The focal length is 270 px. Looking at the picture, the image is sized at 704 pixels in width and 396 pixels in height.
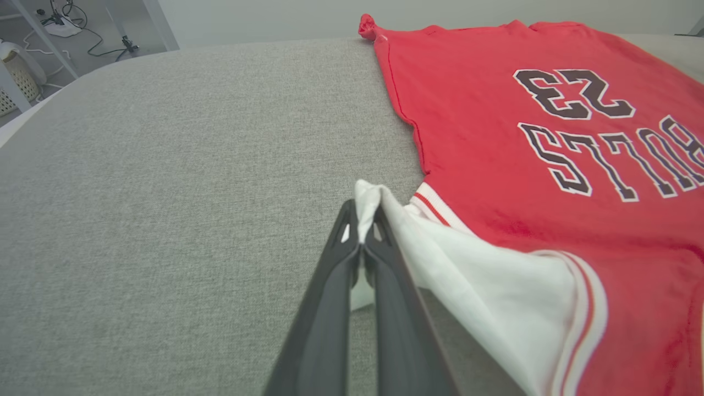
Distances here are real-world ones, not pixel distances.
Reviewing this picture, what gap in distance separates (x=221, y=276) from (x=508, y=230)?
0.153 m

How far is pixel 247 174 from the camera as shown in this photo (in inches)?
6.86

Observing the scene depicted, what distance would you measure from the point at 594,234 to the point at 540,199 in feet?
0.100

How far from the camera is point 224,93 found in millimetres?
233

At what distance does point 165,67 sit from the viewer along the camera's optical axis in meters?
0.275

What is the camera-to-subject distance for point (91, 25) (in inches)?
47.37

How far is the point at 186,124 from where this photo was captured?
207 millimetres

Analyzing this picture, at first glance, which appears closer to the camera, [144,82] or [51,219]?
[51,219]

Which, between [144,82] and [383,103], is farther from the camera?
[144,82]

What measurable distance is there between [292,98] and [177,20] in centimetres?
44.6

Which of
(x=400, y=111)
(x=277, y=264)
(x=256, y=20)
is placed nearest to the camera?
(x=277, y=264)

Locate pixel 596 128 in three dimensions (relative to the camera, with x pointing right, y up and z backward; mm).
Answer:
(186, 46, -195)

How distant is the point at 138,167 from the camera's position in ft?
0.594

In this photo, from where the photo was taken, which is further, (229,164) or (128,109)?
(128,109)

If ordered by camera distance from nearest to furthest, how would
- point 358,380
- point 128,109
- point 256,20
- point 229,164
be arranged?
point 358,380 < point 229,164 < point 128,109 < point 256,20

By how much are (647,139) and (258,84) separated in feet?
1.024

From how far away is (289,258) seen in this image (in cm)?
14.0

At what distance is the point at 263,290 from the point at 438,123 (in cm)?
16.1

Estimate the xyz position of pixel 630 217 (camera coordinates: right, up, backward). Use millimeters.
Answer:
(157, -16, -143)

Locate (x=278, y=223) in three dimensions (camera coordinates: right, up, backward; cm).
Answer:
(-4.1, -1.9, -15.3)

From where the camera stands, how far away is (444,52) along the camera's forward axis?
269mm

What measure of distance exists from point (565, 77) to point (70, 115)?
1.489ft

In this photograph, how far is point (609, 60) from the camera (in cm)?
26.2
